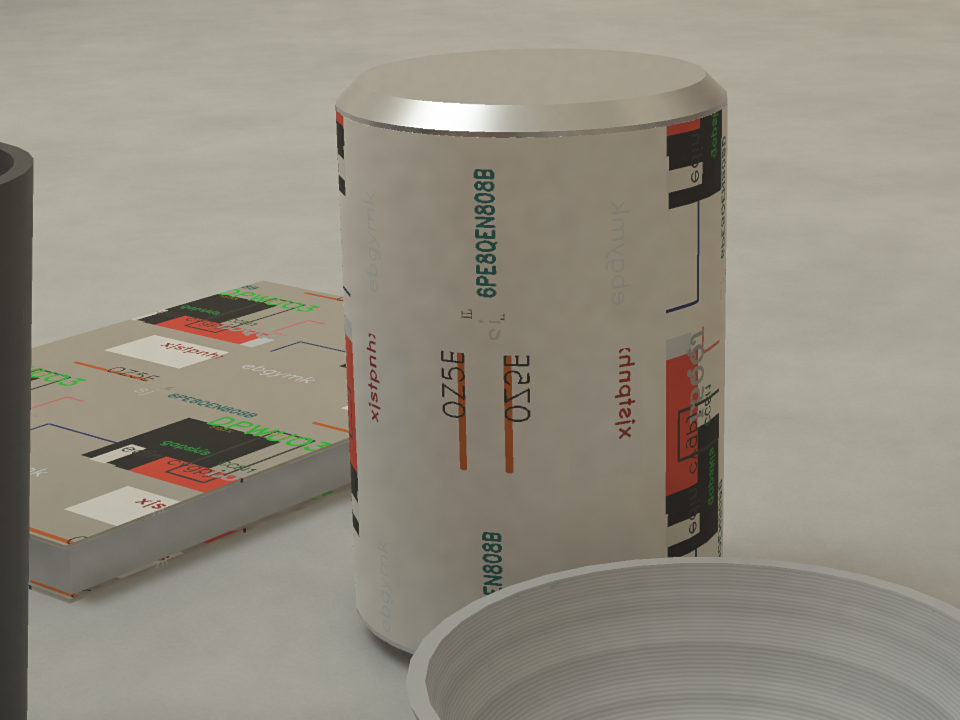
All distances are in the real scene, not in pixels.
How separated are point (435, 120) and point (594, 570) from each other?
0.084 meters

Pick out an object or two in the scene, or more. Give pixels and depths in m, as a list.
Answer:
- book (182,432): 0.519 m

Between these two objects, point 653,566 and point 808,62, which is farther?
point 808,62

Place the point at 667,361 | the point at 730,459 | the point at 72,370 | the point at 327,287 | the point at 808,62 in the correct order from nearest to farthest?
1. the point at 667,361
2. the point at 730,459
3. the point at 72,370
4. the point at 327,287
5. the point at 808,62

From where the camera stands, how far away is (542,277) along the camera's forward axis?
0.385 metres

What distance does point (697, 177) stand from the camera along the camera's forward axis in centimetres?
39.5

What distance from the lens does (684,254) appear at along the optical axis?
396 millimetres

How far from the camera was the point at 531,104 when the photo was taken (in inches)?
14.99

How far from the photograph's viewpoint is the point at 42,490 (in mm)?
482

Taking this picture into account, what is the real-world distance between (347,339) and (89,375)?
0.166 m

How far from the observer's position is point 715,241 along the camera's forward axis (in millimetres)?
405

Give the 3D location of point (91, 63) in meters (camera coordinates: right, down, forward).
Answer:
(-0.207, -0.158, 1.164)

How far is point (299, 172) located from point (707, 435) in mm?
485

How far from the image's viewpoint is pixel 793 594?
380 mm

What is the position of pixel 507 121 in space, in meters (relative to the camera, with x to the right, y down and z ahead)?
(0.005, -0.041, 0.379)

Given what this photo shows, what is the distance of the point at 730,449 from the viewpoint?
53.8cm

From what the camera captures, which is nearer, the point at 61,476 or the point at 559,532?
the point at 559,532

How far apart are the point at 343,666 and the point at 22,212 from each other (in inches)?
4.88
